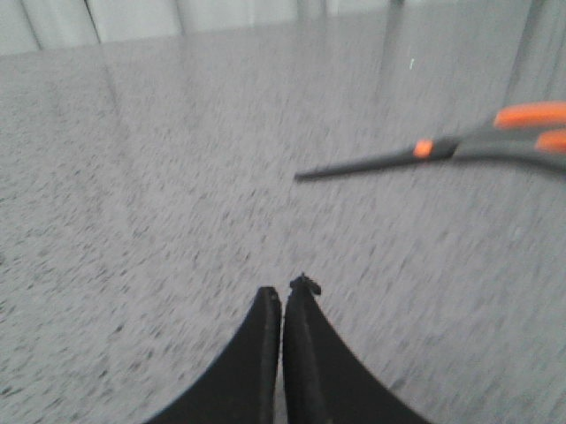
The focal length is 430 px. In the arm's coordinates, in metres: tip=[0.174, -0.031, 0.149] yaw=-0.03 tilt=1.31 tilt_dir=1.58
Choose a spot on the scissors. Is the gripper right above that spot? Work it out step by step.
Scissors: pixel (525, 132)
Going straight down, the gripper lands at: (292, 407)
Error right in the image ≈ 0.155 m
Error up in the image ≈ 0.181 m
Image right, in the arm's axes = (cos(yaw), sin(yaw)) = (cos(-0.03), sin(-0.03)) = (1.000, -0.030)
Image up, in the arm's axes = (-sin(yaw), cos(yaw)) = (0.030, 1.000)
Move = error right × image right + error up × image up = 0.155 × (1.000, -0.030) + 0.181 × (0.030, 1.000) = (0.160, 0.176) m
New position = tip + move = (0.174, -0.031) + (0.160, 0.176) = (0.334, 0.145) m
Length of the move = √(0.160² + 0.176²) = 0.238 m
Lined up (within 0.02 m)? 0.238 ≥ 0.02, so no
